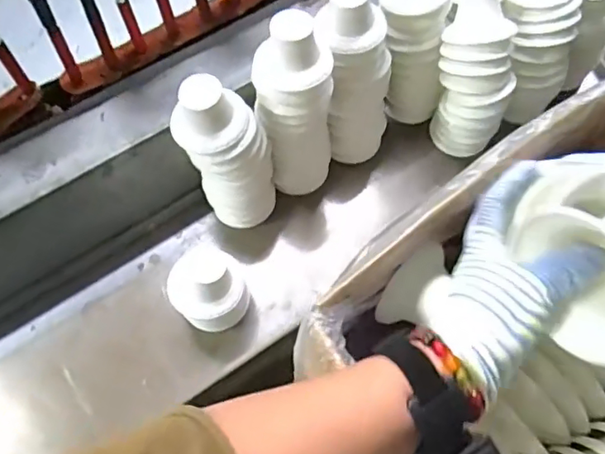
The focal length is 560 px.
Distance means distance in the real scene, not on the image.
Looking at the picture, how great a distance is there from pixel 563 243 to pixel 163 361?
1.944 ft

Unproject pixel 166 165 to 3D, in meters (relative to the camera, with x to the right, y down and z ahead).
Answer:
(-0.196, -0.088, 0.809)

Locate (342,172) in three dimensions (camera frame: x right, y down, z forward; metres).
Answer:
(0.066, -0.090, 0.921)

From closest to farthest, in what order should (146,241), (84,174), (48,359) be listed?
(84,174)
(48,359)
(146,241)

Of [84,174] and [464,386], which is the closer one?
[464,386]

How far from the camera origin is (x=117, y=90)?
2.562 feet

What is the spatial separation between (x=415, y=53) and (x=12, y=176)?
57.3cm

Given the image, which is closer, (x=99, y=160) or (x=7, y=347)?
(x=99, y=160)

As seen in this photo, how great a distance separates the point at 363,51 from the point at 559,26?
28.9 cm

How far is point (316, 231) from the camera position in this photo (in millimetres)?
924

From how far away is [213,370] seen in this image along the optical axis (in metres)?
0.791

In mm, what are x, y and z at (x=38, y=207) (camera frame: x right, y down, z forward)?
(-335, -25, 717)

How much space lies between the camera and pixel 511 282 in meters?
0.360

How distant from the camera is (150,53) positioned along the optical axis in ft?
2.574

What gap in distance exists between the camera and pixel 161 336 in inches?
31.80

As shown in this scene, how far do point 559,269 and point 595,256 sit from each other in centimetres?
2.4

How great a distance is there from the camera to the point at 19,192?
0.718 meters

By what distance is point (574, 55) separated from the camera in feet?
2.822

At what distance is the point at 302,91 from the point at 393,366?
0.429 m

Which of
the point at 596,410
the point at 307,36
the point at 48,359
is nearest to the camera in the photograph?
the point at 596,410

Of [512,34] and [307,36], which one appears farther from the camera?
[512,34]

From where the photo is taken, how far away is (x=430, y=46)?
786 mm

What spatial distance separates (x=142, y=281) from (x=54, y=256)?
0.428 feet
